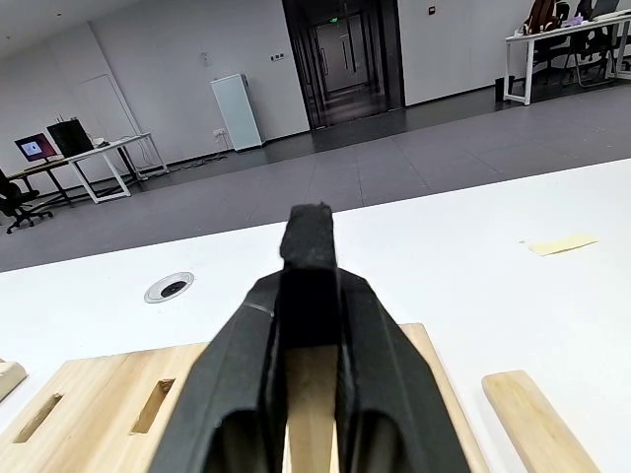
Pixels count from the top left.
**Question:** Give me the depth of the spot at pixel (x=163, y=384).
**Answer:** Approximately 19.7 centimeters.

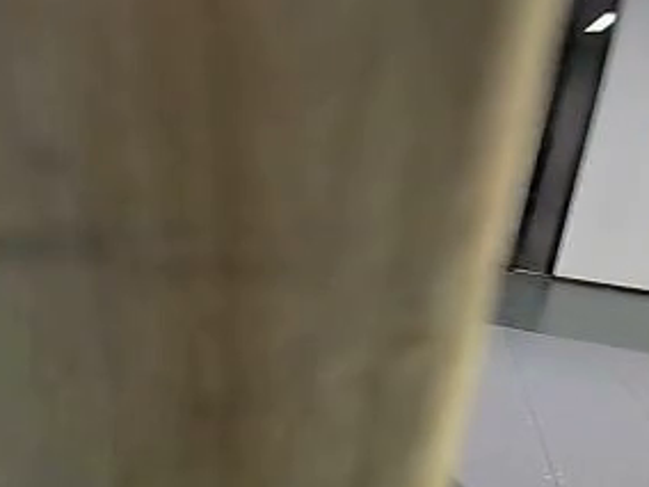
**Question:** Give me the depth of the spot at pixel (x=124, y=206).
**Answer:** Approximately 4.4 centimeters.

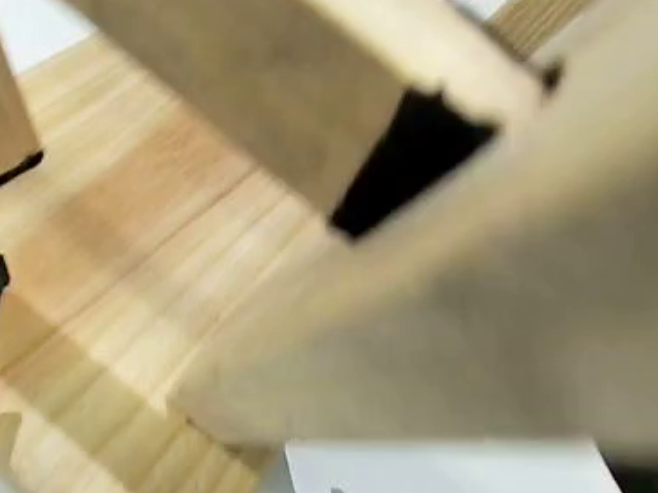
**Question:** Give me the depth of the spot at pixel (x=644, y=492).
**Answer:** Approximately 7.2 centimeters.

